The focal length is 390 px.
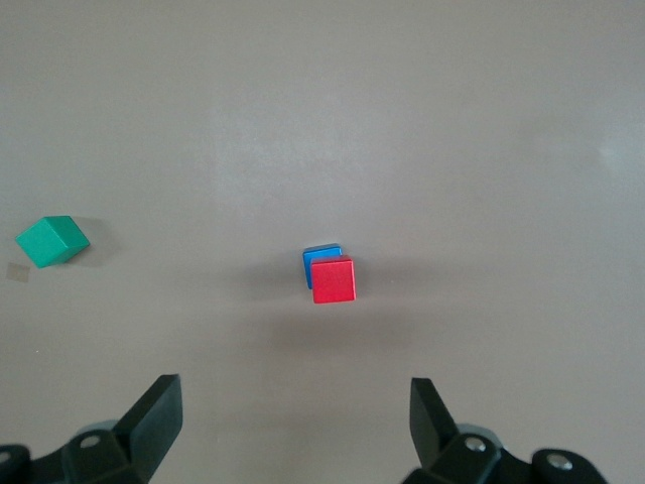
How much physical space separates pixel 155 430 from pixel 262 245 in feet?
1.396

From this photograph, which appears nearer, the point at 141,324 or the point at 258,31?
the point at 258,31

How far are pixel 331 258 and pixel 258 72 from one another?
270mm

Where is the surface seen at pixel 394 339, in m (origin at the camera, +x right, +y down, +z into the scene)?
(0.101, 0.139, 0.567)

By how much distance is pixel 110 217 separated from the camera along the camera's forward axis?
53.7 centimetres

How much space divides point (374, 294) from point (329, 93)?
286mm

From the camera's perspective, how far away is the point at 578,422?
0.588m

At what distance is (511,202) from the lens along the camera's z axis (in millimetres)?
550

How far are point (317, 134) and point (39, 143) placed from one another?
378 millimetres

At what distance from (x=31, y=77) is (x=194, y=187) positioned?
0.256 m

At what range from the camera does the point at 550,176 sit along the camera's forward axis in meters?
0.548

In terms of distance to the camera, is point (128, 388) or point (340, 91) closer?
point (340, 91)

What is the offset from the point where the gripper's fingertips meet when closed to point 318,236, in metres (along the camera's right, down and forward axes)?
(0.002, -0.070, 0.384)

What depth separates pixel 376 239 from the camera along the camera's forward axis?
55.1 centimetres

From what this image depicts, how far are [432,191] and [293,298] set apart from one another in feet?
0.813

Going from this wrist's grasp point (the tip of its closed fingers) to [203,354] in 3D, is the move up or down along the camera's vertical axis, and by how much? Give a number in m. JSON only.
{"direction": "down", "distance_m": 0.100}

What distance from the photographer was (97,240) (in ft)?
1.771

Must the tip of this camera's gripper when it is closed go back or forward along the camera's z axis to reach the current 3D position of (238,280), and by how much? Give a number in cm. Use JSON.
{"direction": "forward", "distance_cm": 38.7}

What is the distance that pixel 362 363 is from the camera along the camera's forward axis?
1.867 feet

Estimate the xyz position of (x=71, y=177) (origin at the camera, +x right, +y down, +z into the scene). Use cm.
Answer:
(-34.8, -9.0, 53.0)

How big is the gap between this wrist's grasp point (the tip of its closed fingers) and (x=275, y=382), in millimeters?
434

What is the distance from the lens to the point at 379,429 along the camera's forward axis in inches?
22.85

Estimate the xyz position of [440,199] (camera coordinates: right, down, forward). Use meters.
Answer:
(0.162, -0.063, 0.547)

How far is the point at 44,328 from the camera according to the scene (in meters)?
0.551
